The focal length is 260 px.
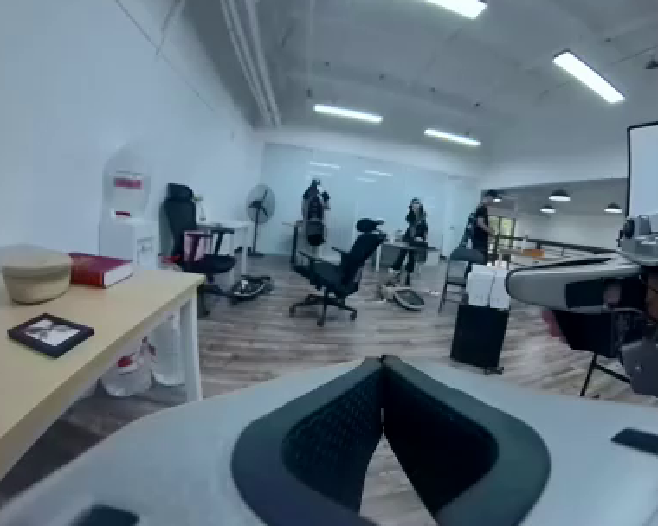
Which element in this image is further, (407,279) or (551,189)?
(551,189)

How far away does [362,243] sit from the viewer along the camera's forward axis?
2.303 metres

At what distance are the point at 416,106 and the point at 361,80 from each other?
1.376 metres

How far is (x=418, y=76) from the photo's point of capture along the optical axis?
12.945 feet

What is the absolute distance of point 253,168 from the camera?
17.320 ft

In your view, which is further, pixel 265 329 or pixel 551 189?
pixel 551 189

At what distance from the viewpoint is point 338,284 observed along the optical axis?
238.5 cm

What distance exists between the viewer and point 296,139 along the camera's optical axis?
5.284 m

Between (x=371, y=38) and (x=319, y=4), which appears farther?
(x=371, y=38)

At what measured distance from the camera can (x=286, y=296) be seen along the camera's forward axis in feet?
10.495

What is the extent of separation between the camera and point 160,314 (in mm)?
664

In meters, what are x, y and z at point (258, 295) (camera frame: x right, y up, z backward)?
(-0.830, -0.383, -3.132)

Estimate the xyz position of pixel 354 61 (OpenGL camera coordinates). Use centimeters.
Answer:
(33.3, 356.4, -384.1)

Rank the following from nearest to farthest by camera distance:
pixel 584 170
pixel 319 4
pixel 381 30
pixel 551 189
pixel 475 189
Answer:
pixel 319 4, pixel 381 30, pixel 584 170, pixel 551 189, pixel 475 189

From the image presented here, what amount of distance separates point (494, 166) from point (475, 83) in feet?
7.135

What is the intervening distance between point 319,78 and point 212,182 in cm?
292.1

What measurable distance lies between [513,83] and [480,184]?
2.502m

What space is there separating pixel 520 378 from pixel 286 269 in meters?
3.721

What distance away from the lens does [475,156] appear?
5233 millimetres

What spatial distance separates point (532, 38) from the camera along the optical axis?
2.076 metres

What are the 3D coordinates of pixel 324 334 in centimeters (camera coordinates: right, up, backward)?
(-4.4, -63.0, -229.8)

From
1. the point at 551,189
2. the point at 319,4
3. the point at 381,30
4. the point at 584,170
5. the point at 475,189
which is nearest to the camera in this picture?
the point at 319,4

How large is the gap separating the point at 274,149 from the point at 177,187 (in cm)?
339.3
